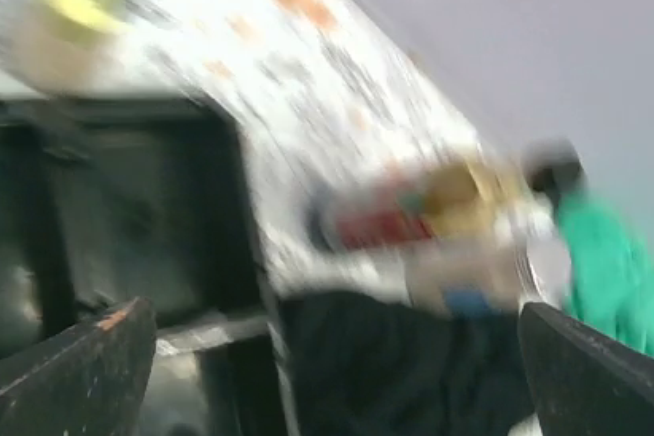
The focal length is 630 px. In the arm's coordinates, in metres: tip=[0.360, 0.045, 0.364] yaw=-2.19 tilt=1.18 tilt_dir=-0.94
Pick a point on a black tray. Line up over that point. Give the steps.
Black tray: pixel (7, 220)
Where the gripper would land: (34, 342)
Error right in the picture ~ -0.025 m
Error up in the picture ~ 0.079 m
Picture right, in the arm's axes = (cos(yaw), sin(yaw)) = (cos(-2.19), sin(-2.19)) = (-0.580, -0.814)
Picture up, in the arm's axes = (-sin(yaw), cos(yaw)) = (0.814, -0.580)
Move = error right * picture right + error up * picture up = -0.025 * (-0.580, -0.814) + 0.079 * (0.814, -0.580) = (0.079, -0.025) m
Goal = tip + move = (0.360, 0.045) + (0.079, -0.025) = (0.439, 0.020) m
Distance to move = sqrt(0.079**2 + (-0.025)**2) = 0.083 m
Already lined up (within 0.02 m)? 0.083 >= 0.02, so no
